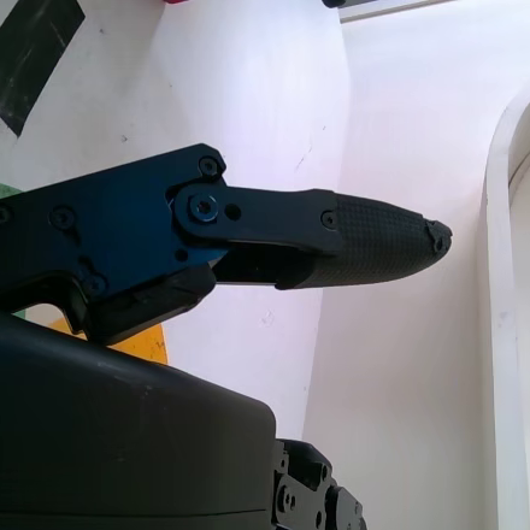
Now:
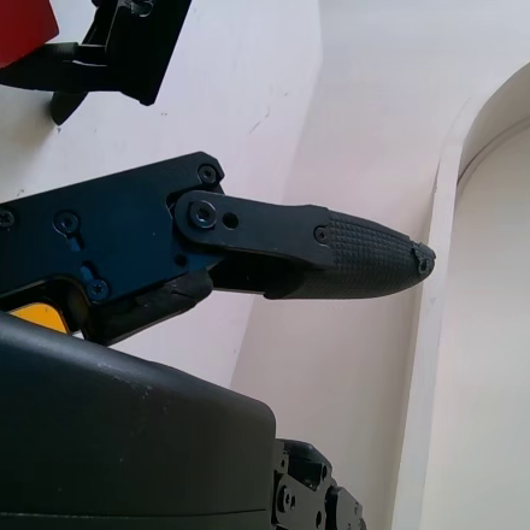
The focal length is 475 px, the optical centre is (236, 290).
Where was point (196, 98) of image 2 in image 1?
[248, 138]
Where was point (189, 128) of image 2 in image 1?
[244, 167]
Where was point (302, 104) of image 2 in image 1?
[339, 134]
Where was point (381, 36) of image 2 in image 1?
[405, 60]
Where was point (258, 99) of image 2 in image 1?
[300, 133]
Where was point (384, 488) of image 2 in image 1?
[481, 520]
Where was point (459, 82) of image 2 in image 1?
[492, 92]
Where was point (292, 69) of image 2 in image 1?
[326, 101]
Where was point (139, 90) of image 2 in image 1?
moved
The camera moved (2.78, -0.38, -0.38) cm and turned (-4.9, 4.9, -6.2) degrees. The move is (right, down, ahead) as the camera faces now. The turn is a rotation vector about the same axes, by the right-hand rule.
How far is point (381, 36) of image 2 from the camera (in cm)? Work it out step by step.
Match in image 1: (405, 60)
Lens distortion: small
Corrected for the turn = (405, 60) rotated by (4.9, -4.9, 6.2) degrees = (393, 33)
Disparity in x = 393 − 381 = 12 px
Pixels from centre = 393 − 236 = 157 px
Depth = (focal length × move right − pixels from centre × move ahead) ÷ disparity = (475 × 2.78 − 157 × (-0.38)) ÷ 12 = (1320.5 − (-59.66)) ÷ 12 = 1380.16 ÷ 12 = 115.0 cm
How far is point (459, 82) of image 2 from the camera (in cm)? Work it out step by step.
Match in image 1: (492, 92)
Lens distortion: small
Corrected for the turn = (492, 92) rotated by (4.9, -4.9, 6.2) degrees = (472, 79)
Disparity in x = 472 − 459 = 13 px
Pixels from centre = 472 − 236 = 236 px
Depth = (focal length × move right − pixels from centre × move ahead) ÷ disparity = (475 × 2.78 − 236 × (-0.38)) ÷ 13 = (1320.5 − (-89.68)) ÷ 13 = 1410.18 ÷ 13 = 108.5 cm
